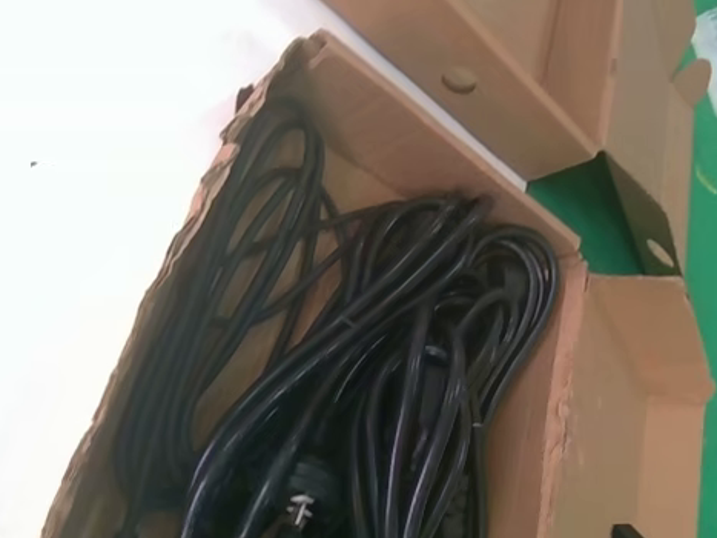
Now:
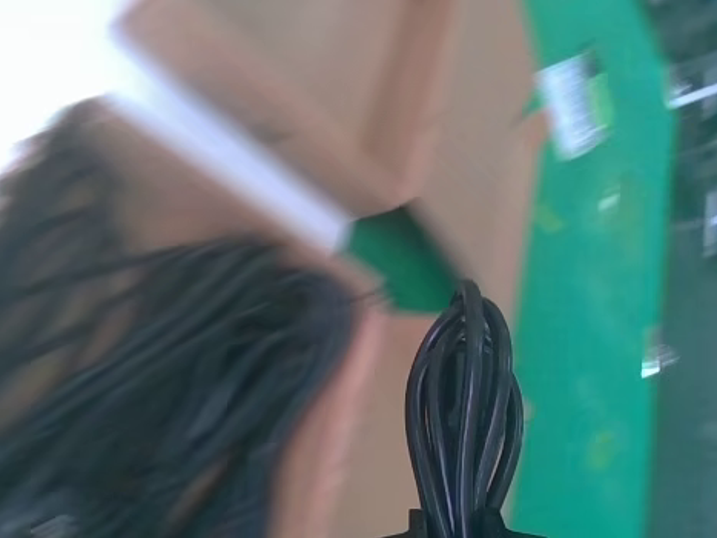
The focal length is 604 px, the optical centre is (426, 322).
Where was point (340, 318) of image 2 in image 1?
[548, 280]
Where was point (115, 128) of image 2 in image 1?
[336, 65]
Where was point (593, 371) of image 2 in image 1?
out of view
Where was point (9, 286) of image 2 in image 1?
[235, 244]
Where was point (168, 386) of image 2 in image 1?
[391, 353]
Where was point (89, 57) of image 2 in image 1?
[284, 6]
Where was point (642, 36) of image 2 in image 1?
out of view
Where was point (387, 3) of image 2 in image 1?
out of view
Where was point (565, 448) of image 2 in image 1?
out of view
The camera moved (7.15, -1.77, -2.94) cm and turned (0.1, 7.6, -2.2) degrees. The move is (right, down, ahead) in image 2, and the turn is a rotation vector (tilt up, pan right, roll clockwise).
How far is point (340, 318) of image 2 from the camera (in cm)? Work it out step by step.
Same point in image 1: (548, 280)
Lens distortion: small
Without the rotation = (548, 280) rotated by (-0.1, -7.6, 2.2) degrees = (468, 285)
Shift in x = 468 - 340 = 128 px
Pixels from centre = 468 - 426 = 42 px
Depth = (focal length · move right - pixels from centre · move ahead) / shift = (604 · 7.15 - 42 · (-2.94)) / 128 = (4318.6 - (-123.48)) / 128 = 4442.08 / 128 = 34.7 cm
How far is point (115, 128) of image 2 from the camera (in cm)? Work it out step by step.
Same point in image 1: (336, 65)
Lens distortion: small
Without the rotation = (336, 65) rotated by (-0.1, -7.6, 2.2) degrees = (262, 54)
Shift in x = 262 - 115 = 147 px
Pixels from centre = 262 - 426 = -164 px
Depth = (focal length · move right - pixels from centre · move ahead) / shift = (604 · 7.15 - (-164) · (-2.94)) / 147 = (4318.6 - 482.16) / 147 = 3836.44 / 147 = 26.1 cm
